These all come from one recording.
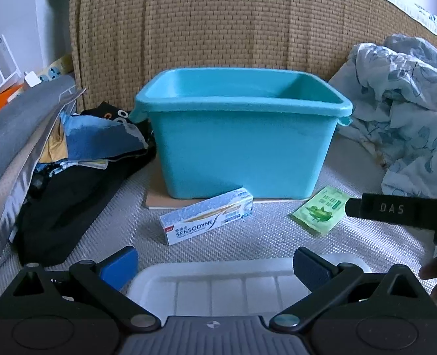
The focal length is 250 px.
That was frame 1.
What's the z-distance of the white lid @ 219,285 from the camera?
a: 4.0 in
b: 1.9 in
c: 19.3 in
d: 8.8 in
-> d
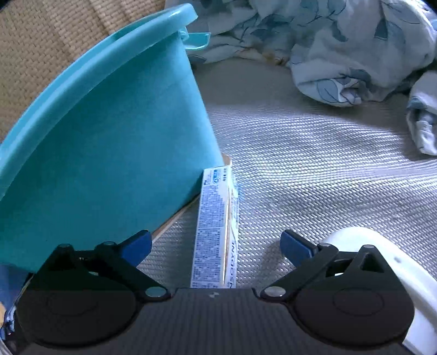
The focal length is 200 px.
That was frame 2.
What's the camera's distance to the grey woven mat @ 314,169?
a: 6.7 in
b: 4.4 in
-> a
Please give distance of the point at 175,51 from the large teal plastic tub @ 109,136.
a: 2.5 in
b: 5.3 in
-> a
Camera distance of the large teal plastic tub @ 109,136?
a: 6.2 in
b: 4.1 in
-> b
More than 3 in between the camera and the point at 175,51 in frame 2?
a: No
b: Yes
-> b
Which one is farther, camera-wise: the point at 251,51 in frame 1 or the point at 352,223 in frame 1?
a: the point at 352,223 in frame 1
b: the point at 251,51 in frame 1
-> b
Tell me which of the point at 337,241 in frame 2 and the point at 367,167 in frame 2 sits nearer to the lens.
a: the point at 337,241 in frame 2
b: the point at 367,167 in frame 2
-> a
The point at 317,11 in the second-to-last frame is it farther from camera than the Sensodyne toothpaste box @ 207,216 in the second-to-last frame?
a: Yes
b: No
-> a
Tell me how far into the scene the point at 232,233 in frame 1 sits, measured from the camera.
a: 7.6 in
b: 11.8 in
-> b
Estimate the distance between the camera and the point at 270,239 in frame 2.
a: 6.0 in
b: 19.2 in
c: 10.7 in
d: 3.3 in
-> a
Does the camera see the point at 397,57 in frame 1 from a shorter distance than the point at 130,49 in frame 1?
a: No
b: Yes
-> b
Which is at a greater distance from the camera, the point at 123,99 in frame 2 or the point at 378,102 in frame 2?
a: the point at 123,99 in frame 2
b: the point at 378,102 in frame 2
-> b
